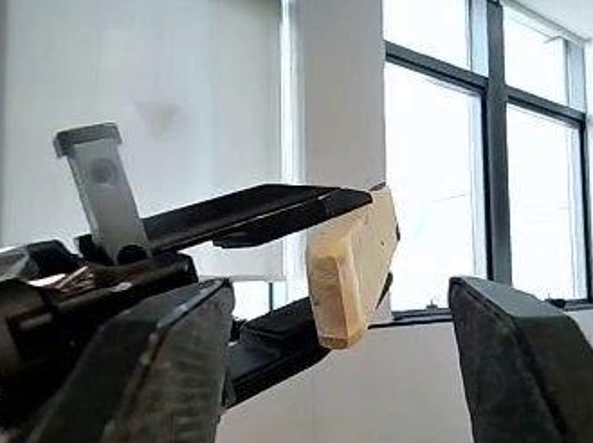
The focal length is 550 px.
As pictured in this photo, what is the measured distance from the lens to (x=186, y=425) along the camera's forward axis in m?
0.07

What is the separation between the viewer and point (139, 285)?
137 mm

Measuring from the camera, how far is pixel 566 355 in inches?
2.49

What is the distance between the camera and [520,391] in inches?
2.51

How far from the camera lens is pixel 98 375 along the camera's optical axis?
64 mm

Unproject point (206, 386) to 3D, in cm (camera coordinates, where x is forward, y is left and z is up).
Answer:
(8.2, 1.4, -2.5)

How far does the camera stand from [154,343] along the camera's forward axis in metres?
0.07

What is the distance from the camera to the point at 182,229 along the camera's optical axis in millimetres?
151

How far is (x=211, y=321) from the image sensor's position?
8.5cm

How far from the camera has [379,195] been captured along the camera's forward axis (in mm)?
169
